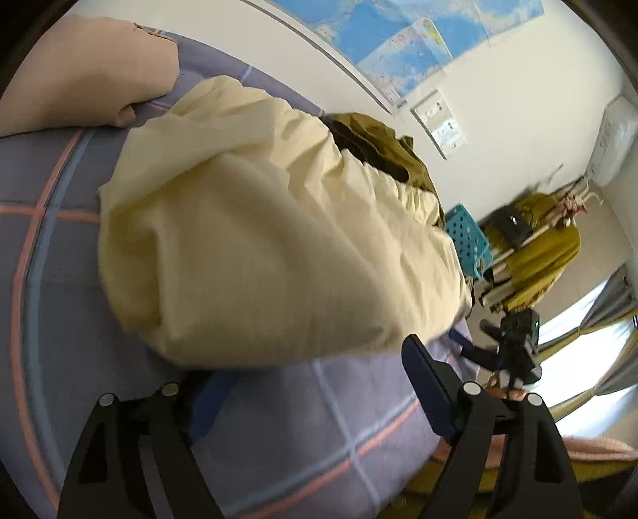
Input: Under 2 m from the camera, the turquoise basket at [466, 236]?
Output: Yes.
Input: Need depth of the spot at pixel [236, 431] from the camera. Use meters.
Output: 0.092 m.
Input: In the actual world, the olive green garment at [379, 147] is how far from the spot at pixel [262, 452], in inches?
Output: 16.1 in.
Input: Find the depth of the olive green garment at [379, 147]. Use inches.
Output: 14.0 in.
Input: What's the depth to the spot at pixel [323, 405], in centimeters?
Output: 13.4 cm.
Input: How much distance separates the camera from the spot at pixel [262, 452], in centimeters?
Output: 9.3 cm.
